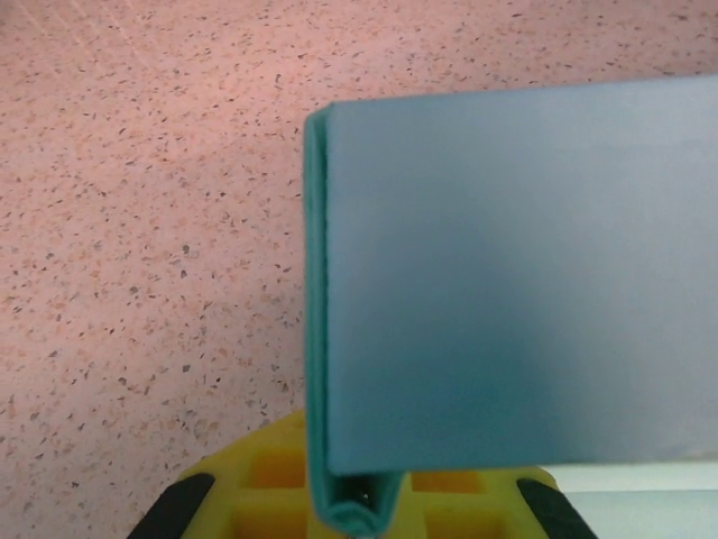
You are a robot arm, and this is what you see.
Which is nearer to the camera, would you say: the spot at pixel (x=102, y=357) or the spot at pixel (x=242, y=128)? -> The spot at pixel (x=102, y=357).
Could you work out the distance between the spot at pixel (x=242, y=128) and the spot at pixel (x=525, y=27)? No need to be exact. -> About 15 centimeters.
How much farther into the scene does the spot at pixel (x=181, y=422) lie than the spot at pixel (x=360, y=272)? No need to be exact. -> About 11 centimeters.
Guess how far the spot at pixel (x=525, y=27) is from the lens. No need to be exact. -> About 21 centimeters.
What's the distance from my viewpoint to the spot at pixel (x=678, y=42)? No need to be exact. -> About 19 centimeters.
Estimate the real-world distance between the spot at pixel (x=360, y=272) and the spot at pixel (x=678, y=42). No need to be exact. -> About 22 centimeters.
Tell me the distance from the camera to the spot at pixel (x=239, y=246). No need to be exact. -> About 18 centimeters.
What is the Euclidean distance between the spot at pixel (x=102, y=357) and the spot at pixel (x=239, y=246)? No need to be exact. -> About 7 centimeters.
